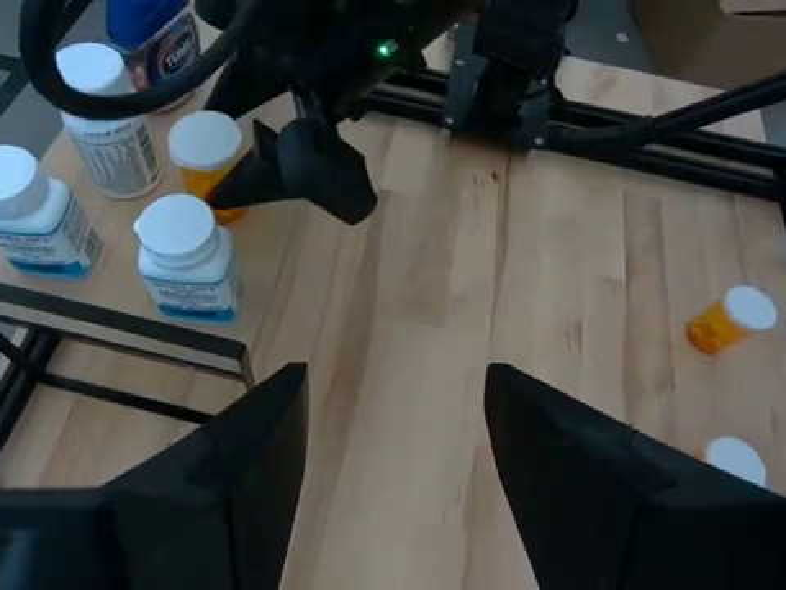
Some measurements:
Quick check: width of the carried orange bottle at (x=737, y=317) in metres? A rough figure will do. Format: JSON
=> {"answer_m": 0.04}
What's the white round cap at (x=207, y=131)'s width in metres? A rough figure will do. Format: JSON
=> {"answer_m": 0.04}
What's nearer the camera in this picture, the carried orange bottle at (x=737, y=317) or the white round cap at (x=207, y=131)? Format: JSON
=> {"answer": "white round cap"}
